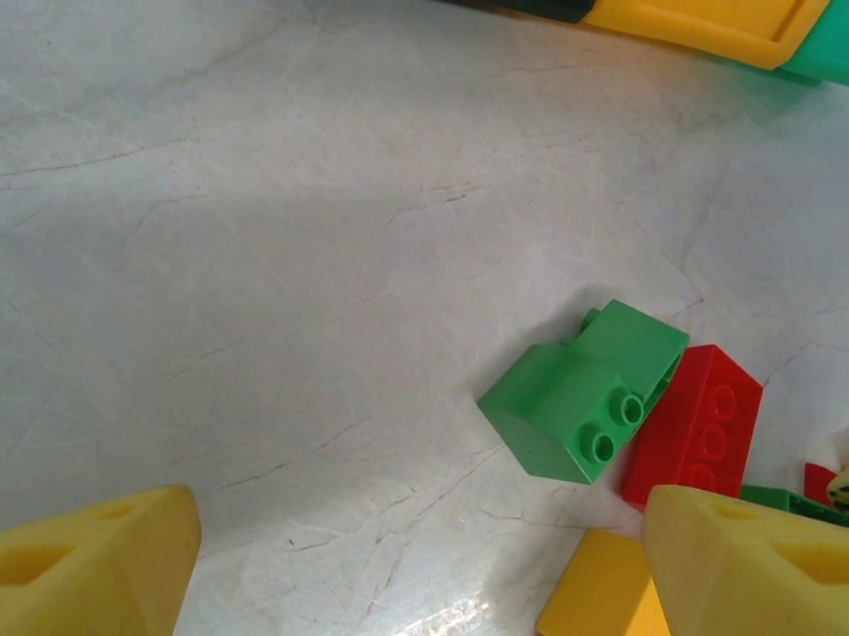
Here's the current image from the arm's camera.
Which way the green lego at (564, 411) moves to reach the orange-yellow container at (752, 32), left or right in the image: right.
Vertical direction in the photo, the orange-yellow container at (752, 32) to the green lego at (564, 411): down.
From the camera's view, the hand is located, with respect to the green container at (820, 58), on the left.
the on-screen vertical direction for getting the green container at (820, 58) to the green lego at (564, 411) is down
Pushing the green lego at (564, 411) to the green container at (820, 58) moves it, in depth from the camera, farther
